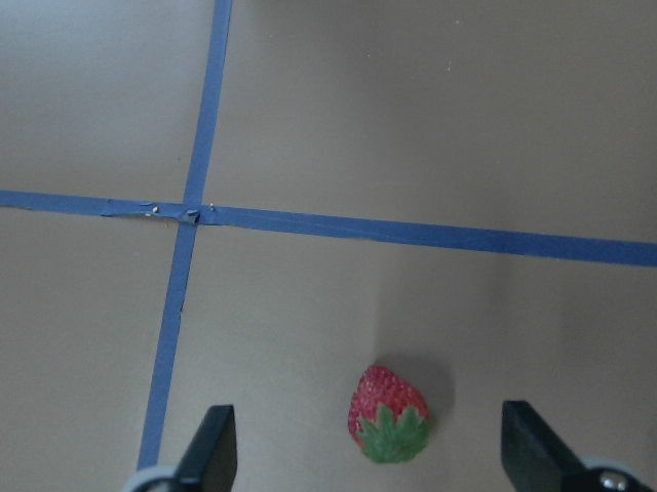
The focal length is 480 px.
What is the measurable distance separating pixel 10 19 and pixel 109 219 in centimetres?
14.6

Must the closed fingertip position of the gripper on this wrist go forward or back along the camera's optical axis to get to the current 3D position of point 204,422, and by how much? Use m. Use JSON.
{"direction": "back", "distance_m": 0.025}

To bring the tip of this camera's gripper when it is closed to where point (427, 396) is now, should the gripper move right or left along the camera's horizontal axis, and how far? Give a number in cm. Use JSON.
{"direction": "right", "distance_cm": 3.0}

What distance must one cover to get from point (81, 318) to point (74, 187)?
7.1cm

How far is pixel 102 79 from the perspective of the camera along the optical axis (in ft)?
0.859

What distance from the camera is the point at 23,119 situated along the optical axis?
0.884ft

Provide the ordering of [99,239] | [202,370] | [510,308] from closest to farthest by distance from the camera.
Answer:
[510,308] < [202,370] < [99,239]

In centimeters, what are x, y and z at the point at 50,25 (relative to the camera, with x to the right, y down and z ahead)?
(-16.2, -12.9, 27.5)

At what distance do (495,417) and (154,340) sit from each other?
0.162m

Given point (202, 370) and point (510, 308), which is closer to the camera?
point (510, 308)

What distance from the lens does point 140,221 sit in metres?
0.245

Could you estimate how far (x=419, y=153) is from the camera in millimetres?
220

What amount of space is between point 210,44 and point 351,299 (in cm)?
15.3

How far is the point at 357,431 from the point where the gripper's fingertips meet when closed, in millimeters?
33

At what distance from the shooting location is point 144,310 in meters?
0.238

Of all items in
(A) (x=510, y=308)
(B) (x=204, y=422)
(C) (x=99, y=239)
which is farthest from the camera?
(C) (x=99, y=239)

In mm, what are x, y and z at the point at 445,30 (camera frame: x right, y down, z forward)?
(54, -103, 225)

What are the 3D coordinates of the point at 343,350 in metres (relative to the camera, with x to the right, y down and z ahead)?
(0.006, 0.047, 0.216)

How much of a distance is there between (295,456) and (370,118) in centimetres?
16.0

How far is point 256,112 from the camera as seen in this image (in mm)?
240

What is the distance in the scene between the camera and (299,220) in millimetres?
228

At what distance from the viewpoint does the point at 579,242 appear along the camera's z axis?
0.657 feet

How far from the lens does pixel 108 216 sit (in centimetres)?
25.0

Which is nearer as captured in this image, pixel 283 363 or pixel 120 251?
pixel 283 363

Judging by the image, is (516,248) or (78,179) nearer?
(516,248)

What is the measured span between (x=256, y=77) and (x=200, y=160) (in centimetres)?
5.1

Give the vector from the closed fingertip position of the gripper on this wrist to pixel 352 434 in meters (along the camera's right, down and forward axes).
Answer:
(-0.003, 0.018, 0.033)
